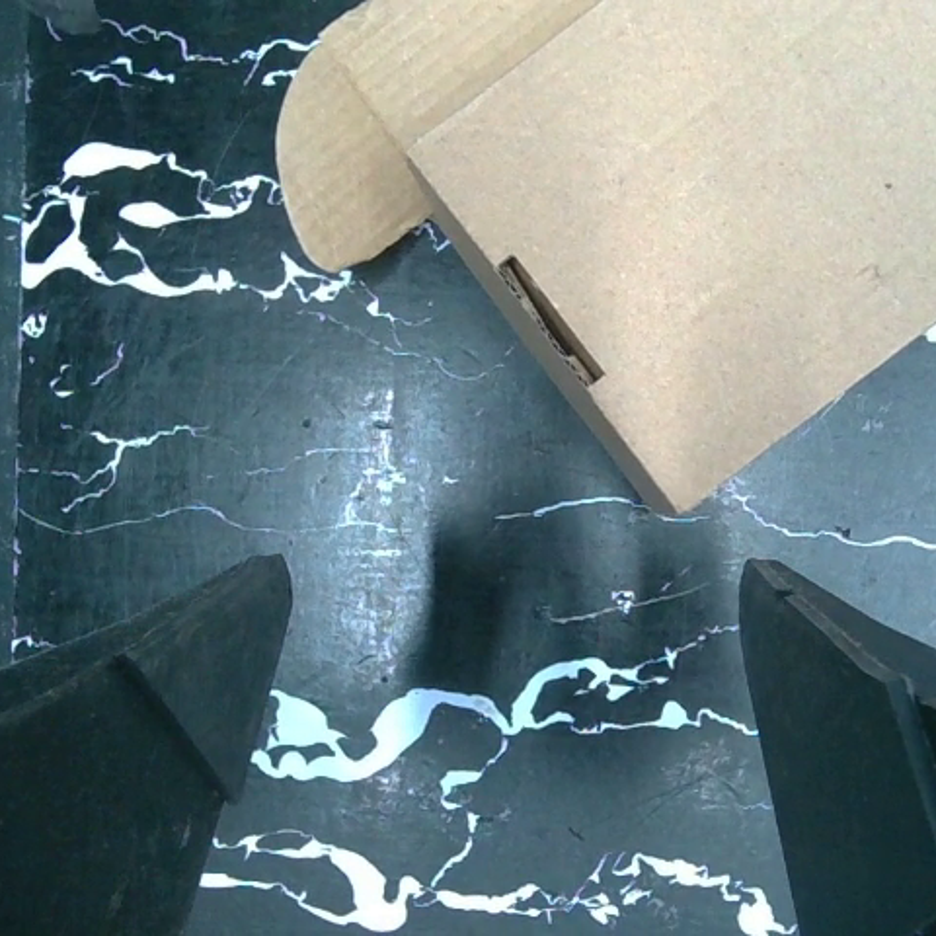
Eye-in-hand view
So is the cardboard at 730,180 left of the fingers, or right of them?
right
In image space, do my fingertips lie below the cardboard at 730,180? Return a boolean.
true
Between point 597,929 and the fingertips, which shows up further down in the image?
point 597,929
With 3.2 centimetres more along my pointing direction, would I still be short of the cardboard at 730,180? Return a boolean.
true
